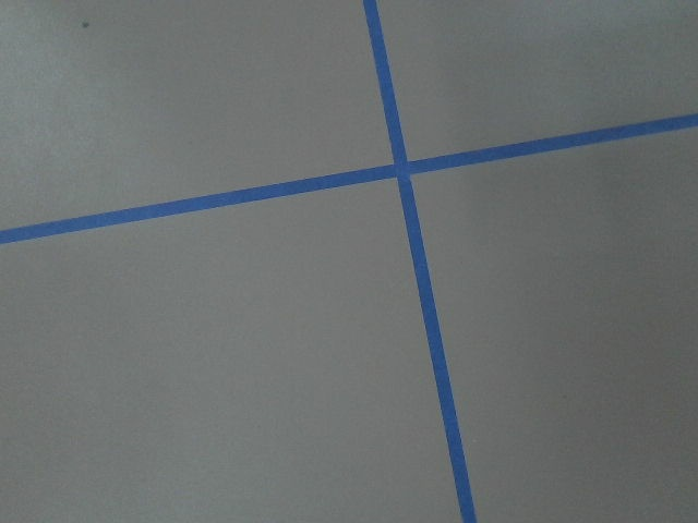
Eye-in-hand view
**Question:** Give the depth of the spot at pixel (245, 146) relative to the camera. A rough figure will do. Answer in a sentence.
**Answer:** Judging by eye, the spot at pixel (245, 146) is 38 cm from the camera.

**Question:** I'd like the distance from the camera to the spot at pixel (76, 397). A rough figure will do. Answer in a sentence.
**Answer:** The spot at pixel (76, 397) appears at a camera distance of 36 cm.

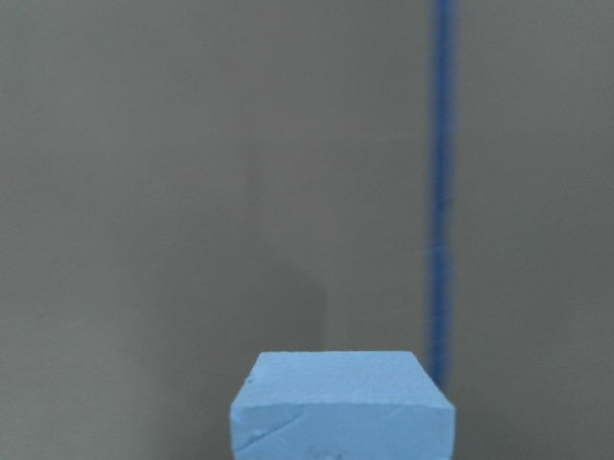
**Question:** Give the depth of the spot at pixel (349, 192) relative to the camera. A rough figure will do. Answer in a sentence.
**Answer:** Judging by eye, the spot at pixel (349, 192) is 22 cm from the camera.

**Question:** I'd like the distance from the camera to the spot at pixel (605, 47). A rough figure will do. Answer in a sentence.
**Answer:** The spot at pixel (605, 47) appears at a camera distance of 22 cm.

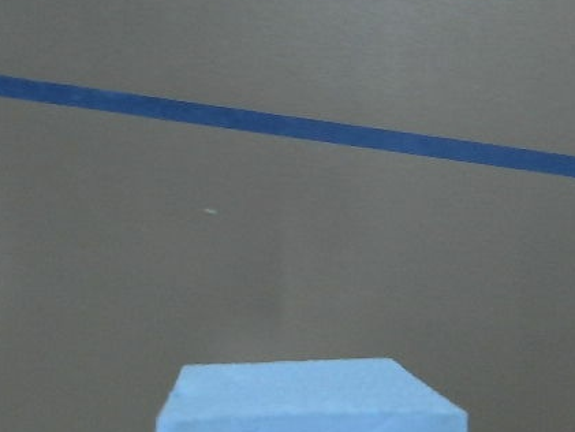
**Question:** Give the depth of the spot at pixel (294, 250) relative to the camera. A rough figure will do. Answer in a sentence.
**Answer:** Judging by eye, the spot at pixel (294, 250) is 32 cm from the camera.

**Question:** I'd like the distance from the camera to the spot at pixel (142, 25). A rough figure will do. Answer in a sentence.
**Answer:** The spot at pixel (142, 25) appears at a camera distance of 32 cm.

